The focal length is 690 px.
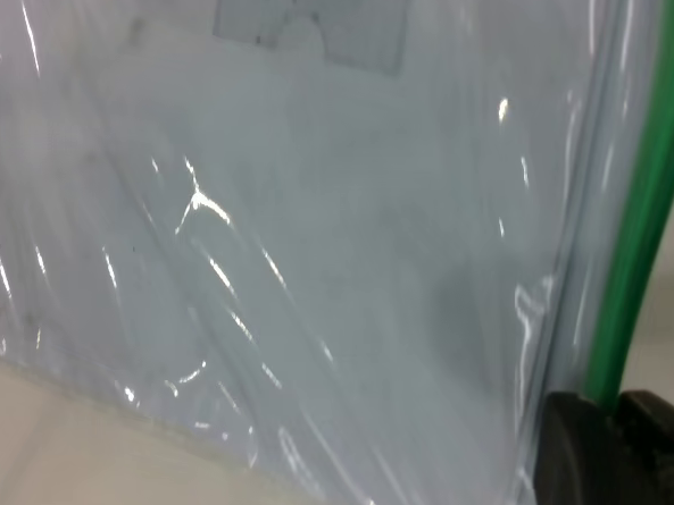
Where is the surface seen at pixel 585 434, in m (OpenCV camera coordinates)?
(0.039, 0.028, 0.108)

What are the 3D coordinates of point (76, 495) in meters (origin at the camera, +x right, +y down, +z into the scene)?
(-0.076, 0.071, 0.202)

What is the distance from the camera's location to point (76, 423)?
8.10 inches

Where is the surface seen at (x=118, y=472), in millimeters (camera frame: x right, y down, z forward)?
(-63, 64, 201)

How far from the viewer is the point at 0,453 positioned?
0.678ft

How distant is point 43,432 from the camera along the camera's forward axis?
0.675 feet

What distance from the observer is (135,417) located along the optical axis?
0.201 meters

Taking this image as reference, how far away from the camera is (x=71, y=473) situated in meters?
0.203

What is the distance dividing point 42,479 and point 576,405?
15.8cm

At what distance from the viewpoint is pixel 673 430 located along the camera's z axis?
0.361 ft

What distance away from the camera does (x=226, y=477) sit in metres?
0.198

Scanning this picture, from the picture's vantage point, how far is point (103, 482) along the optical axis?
201 millimetres

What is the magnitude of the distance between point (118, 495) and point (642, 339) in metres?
0.153

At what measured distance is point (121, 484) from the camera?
7.88 inches
